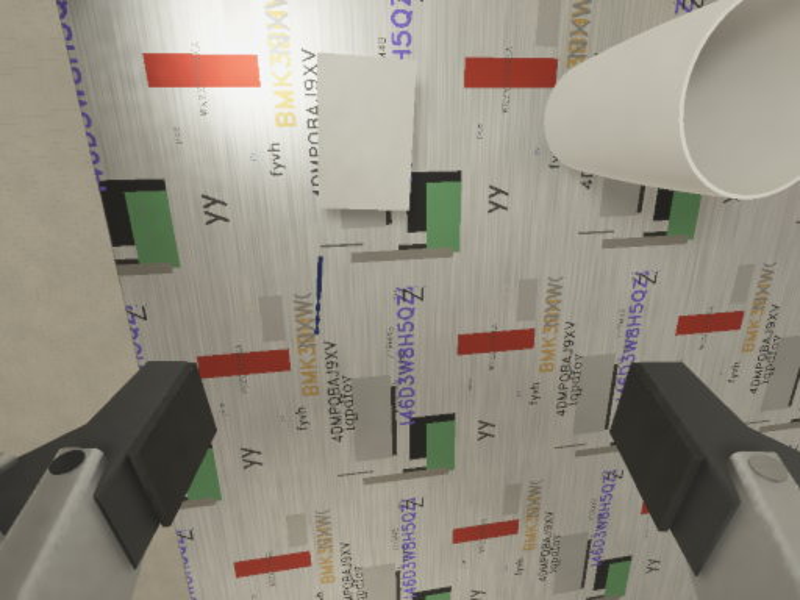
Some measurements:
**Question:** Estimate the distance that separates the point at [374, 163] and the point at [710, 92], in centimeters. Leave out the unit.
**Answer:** 21.0

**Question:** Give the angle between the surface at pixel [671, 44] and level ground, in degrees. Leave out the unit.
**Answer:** 89

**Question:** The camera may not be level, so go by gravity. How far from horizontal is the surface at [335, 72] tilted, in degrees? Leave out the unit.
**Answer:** 0

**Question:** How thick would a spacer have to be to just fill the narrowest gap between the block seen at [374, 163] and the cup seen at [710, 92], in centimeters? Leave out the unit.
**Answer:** 10.0

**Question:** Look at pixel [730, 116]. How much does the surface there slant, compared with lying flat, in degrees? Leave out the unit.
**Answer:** 87

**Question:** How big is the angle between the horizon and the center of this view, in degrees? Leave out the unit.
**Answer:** 69

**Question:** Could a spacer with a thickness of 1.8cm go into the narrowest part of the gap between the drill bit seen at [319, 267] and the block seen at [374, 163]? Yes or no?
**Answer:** yes

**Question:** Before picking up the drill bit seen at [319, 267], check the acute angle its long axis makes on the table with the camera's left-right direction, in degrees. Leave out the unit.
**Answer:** 84

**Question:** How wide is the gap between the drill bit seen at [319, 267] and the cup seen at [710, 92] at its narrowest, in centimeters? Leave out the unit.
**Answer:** 18.4

